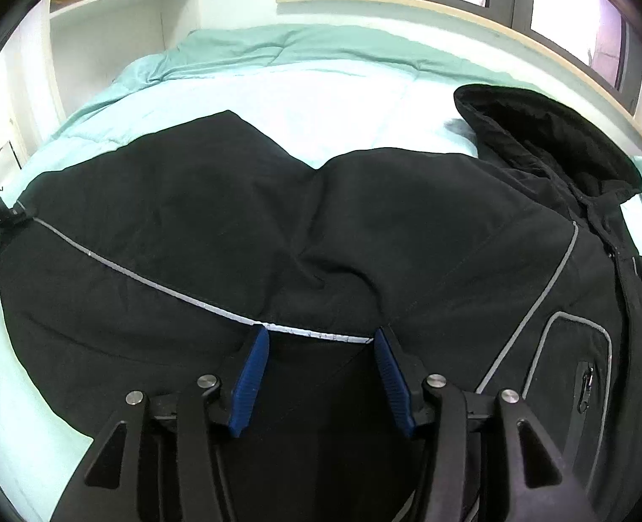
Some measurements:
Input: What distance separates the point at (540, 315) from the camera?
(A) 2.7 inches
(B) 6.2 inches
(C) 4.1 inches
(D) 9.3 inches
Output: (C) 4.1 inches
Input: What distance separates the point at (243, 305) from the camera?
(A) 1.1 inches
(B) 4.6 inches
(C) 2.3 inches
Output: (B) 4.6 inches
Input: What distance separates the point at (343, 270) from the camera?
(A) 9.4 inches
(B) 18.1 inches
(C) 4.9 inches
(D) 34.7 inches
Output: (C) 4.9 inches
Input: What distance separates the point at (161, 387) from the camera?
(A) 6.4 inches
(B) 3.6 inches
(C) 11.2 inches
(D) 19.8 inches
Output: (B) 3.6 inches
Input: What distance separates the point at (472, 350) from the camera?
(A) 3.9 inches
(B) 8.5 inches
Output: (A) 3.9 inches
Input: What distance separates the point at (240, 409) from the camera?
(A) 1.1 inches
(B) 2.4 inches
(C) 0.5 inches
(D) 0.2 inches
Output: (B) 2.4 inches
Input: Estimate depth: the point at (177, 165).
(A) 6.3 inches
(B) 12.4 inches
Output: (A) 6.3 inches
